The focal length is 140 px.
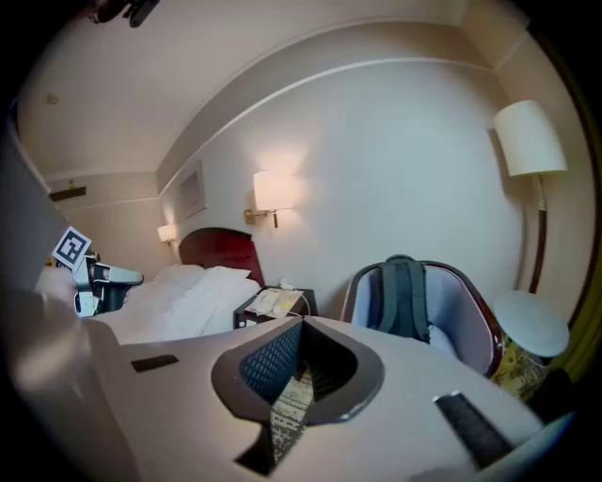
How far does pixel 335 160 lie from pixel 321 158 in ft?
0.321

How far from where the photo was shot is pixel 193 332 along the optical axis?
0.667 meters

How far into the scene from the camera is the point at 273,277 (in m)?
1.310

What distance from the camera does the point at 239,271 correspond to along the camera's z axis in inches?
52.33

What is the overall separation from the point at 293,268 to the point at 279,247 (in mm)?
218

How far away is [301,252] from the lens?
1.113 m

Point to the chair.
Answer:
(460,321)

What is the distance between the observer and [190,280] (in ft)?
4.127

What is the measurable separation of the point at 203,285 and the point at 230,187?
933mm

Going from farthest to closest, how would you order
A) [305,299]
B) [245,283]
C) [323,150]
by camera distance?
[245,283] → [305,299] → [323,150]

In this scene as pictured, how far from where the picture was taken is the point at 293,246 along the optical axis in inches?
44.33

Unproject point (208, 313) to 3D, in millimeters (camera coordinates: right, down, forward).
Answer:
(-651, 479, 818)

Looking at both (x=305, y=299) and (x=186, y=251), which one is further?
(x=186, y=251)

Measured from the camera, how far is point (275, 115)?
88.3 centimetres

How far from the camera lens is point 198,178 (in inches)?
56.03

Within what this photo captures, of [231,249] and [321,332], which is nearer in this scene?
[321,332]

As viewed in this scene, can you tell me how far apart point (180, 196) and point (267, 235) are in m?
1.804

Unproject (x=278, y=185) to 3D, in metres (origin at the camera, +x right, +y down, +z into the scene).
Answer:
(-0.149, -0.369, 0.845)
